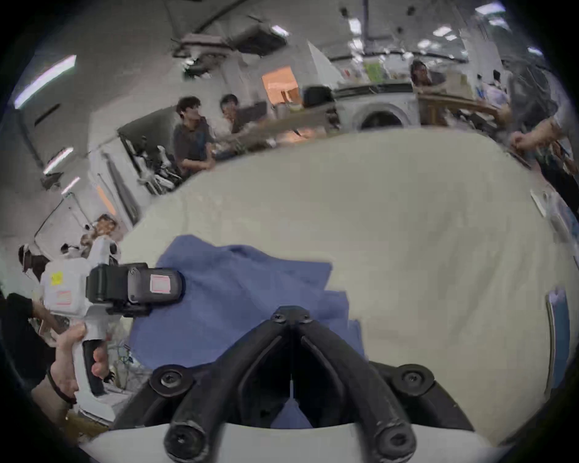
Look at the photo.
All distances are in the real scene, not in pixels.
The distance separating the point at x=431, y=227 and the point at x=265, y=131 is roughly 118.9 cm.
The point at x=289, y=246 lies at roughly 30.0 cm from the camera.
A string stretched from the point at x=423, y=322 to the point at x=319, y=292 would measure 13.0 cm.
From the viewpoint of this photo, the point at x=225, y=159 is 153.0 cm away.
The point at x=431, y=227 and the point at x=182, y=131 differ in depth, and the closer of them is the point at x=431, y=227.
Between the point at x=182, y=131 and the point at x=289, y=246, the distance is 159.6 cm.
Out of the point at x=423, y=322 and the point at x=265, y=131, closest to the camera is the point at x=423, y=322.
